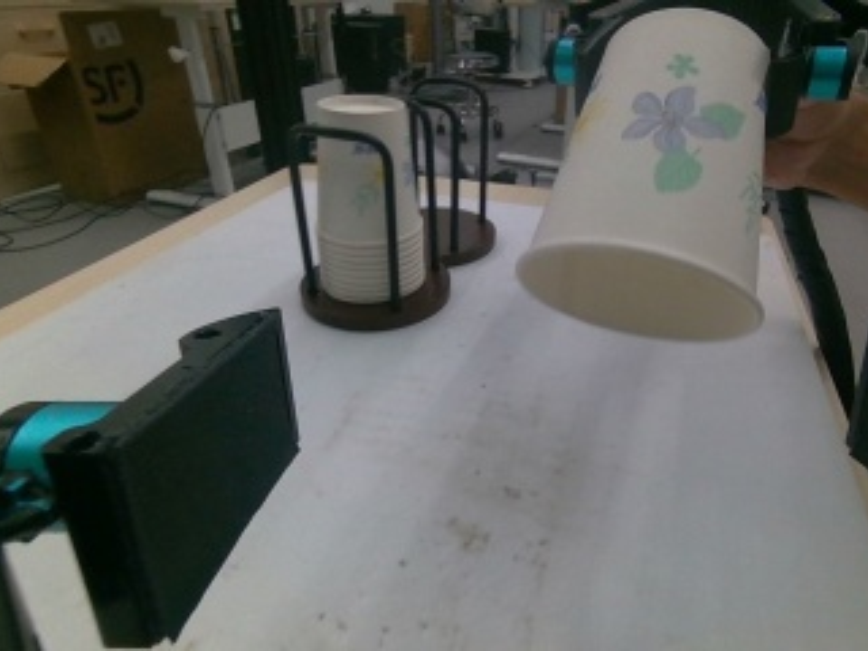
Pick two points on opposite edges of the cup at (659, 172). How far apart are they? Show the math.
True span ≈ 5.2 cm
Endpoints: (563, 170), (761, 176)
Span in pixels = √((761 − 563)² + (176 − 170)²) = 198 px
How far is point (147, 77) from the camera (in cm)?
219.7
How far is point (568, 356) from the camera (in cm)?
37.7
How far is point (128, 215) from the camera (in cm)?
218.6
